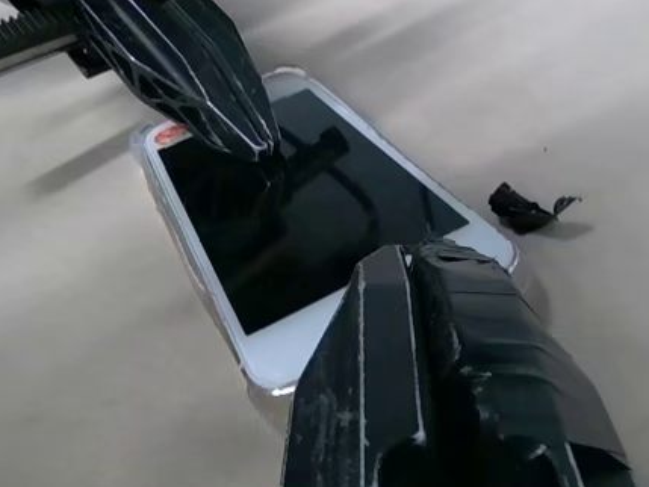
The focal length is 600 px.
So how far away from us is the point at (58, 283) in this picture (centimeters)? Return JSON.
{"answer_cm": 15.1}

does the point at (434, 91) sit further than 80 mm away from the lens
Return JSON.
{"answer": true}

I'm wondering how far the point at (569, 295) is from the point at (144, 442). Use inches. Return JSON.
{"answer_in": 3.4}

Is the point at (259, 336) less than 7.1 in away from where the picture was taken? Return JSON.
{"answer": true}

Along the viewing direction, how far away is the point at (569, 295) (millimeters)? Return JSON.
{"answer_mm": 115}

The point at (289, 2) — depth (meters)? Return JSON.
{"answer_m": 0.247}

